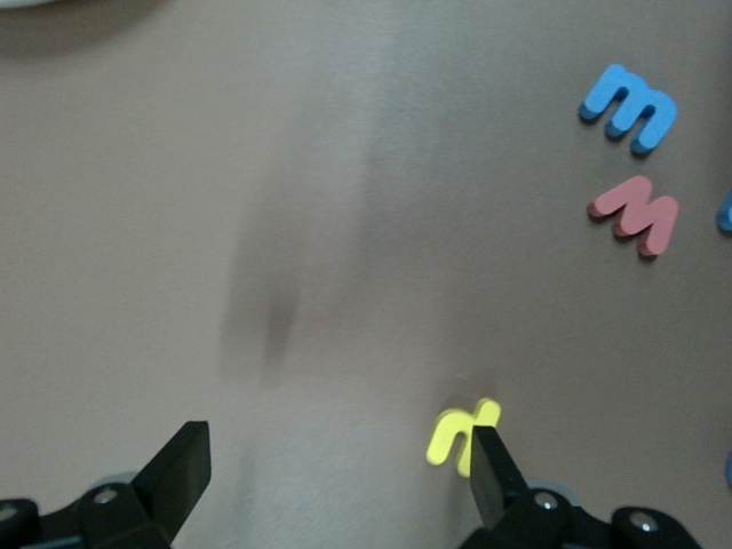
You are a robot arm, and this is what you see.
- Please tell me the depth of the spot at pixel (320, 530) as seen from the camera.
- 20 cm
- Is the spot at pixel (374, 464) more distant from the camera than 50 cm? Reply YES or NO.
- NO
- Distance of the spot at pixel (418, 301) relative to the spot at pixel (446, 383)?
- 4 cm
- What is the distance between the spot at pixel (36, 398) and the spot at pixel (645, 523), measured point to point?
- 24 cm
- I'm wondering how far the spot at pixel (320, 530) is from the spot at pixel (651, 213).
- 20 cm
